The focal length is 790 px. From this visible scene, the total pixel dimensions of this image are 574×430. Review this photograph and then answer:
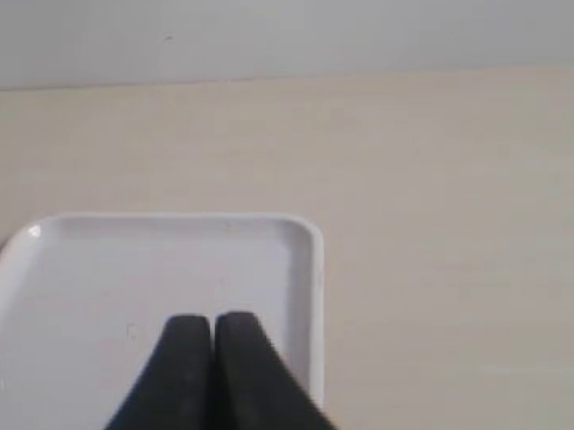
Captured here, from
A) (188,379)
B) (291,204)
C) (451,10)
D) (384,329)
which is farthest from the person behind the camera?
(451,10)

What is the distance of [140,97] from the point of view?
656mm

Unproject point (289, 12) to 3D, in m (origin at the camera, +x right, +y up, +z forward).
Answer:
(0.002, 0.166, 0.640)

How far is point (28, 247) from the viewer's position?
1.557ft

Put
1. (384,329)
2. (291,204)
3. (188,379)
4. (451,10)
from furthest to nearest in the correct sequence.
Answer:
(451,10), (291,204), (384,329), (188,379)

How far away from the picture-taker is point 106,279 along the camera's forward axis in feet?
1.476

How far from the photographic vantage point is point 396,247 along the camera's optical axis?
0.475 metres

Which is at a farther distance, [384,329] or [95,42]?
[95,42]

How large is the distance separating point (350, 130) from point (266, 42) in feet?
0.395

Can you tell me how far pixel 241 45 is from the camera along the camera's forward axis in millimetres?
659

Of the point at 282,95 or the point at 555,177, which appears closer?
the point at 555,177

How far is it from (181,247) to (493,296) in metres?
0.176

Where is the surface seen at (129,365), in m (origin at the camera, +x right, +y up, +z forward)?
(-0.079, -0.074, 0.395)

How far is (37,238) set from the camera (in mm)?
484

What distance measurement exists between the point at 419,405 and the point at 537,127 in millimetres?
292

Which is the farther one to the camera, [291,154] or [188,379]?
[291,154]

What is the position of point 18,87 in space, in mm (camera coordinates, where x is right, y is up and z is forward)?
(-238, 112, 676)

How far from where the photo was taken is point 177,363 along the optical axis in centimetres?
10.0

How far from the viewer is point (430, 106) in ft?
2.052

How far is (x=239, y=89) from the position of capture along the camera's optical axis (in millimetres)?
662

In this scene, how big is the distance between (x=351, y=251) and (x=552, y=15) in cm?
30.7

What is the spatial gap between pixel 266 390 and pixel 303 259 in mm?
365

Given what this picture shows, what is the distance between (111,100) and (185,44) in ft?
0.259
